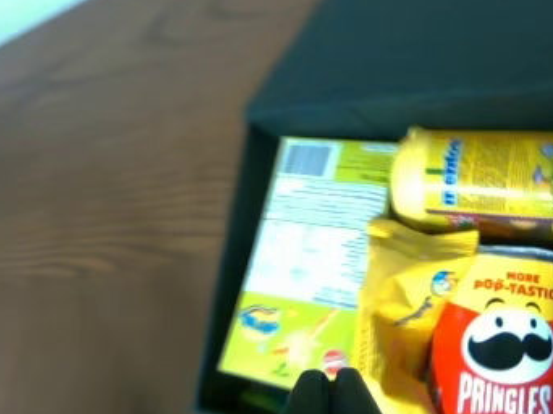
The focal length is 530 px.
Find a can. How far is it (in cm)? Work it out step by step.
Position in the image: (474, 178)
Opposite edges: (479, 229), (485, 131)
Span in the image = √((485 − 479)² + (229 − 131)²) = 98 px
Real span ≈ 5.1 cm
Depth = focal length × real span ÷ span in the image = 530 × 5.1 ÷ 98 = 27.6 cm
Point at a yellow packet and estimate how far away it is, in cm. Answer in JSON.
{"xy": [419, 261], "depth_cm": 25.0}
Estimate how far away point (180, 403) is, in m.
0.400
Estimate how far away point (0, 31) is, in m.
0.716
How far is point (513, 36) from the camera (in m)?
0.263
